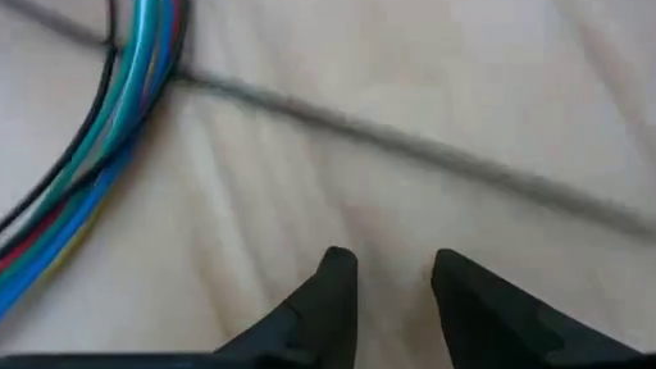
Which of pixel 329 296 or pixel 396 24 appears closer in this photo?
pixel 329 296

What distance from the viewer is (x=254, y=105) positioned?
0.331 ft

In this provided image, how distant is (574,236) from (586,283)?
11mm

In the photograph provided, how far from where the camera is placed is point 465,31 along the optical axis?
10.3cm

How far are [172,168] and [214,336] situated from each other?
3.9 centimetres

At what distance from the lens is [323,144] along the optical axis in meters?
0.097

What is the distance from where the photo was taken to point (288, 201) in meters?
0.094

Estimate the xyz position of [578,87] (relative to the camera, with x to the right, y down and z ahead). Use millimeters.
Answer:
(62, -24, 98)

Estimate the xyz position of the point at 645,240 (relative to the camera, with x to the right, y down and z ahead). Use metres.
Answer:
(0.073, 0.013, 0.089)

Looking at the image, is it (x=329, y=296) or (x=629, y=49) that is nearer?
(x=329, y=296)

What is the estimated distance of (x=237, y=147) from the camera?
0.323 feet

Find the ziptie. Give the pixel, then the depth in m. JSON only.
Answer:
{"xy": [436, 153], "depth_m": 0.095}

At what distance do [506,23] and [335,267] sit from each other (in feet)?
0.245

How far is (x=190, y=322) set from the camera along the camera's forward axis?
0.088 meters

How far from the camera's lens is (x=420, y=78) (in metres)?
0.101

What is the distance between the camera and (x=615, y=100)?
9.7 centimetres

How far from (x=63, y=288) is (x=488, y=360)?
88mm
